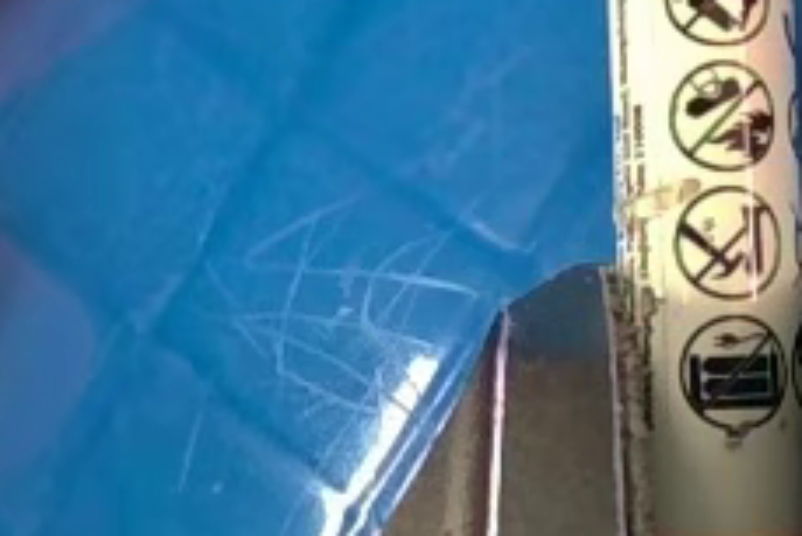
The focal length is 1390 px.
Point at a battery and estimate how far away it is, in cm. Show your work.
Pixel: (712, 257)
Edge pixels: (617, 224), (799, 217)
Span in the image = sqrt((799 - 617)^2 + (224 - 217)^2) = 182 px
Physical span ≈ 1.3 cm
Depth = focal length * physical span / span in the image = 1390 * 1.3 / 182 = 9.9 cm
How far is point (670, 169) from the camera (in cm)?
9.6
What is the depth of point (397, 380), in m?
0.12
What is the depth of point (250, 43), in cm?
13.4
